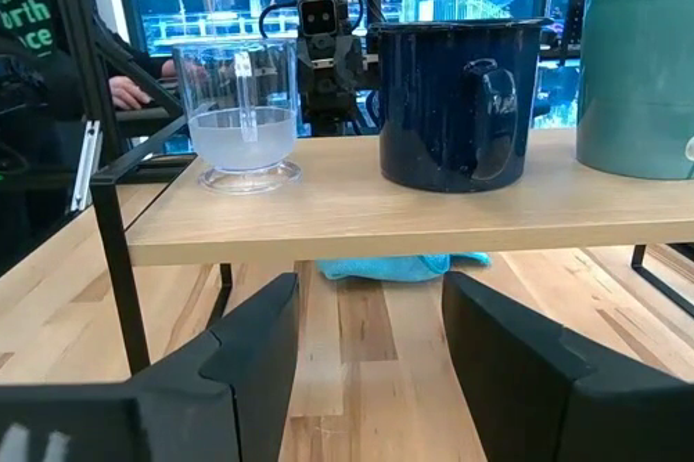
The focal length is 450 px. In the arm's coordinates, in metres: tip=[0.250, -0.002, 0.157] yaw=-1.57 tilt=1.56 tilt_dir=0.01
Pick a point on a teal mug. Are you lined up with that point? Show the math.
Teal mug: at (675, 42)
Going straight down, the gripper lands: below the picture
Gap right in the picture ≈ 0.166 m
Gap up in the picture ≈ 0.151 m
Picture right, in the arm's axes = (cos(yaw), sin(yaw)) = (cos(-1.57), sin(-1.57)) = (0.001, -1.000)
Picture up, in the arm's axes = (-sin(yaw), cos(yaw)) = (1.000, 0.001)
Move = gap right × picture right + gap up × picture up = 0.166 × (0.001, -1.000) + 0.151 × (1.000, 0.001) = (0.151, -0.166) m
Goal = tip + move = (0.250, -0.002) + (0.151, -0.166) = (0.401, -0.168) m
Length of the move = √(0.151² + (-0.166)²) = 0.224 m
Lined up (within 0.02 m)? 0.224 ≥ 0.02, so no
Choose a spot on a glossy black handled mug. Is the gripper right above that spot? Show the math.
Glossy black handled mug: at (459, 67)
Going straight down, the gripper lands: below the picture
Gap right in the picture ≈ 0.051 m
Gap up in the picture ≈ 0.136 m
Picture right, in the arm's axes = (cos(yaw), sin(yaw)) = (cos(-1.57), sin(-1.57)) = (0.001, -1.000)
Picture up, in the arm's axes = (-sin(yaw), cos(yaw)) = (1.000, 0.001)
Move = gap right × picture right + gap up × picture up = 0.051 × (0.001, -1.000) + 0.136 × (1.000, 0.001) = (0.136, -0.051) m
Goal = tip + move = (0.250, -0.002) + (0.136, -0.051) = (0.386, -0.053) m
Length of the move = √(0.136² + (-0.051)²) = 0.145 m
Lined up (within 0.02 m)? 0.145 ≥ 0.02, so no
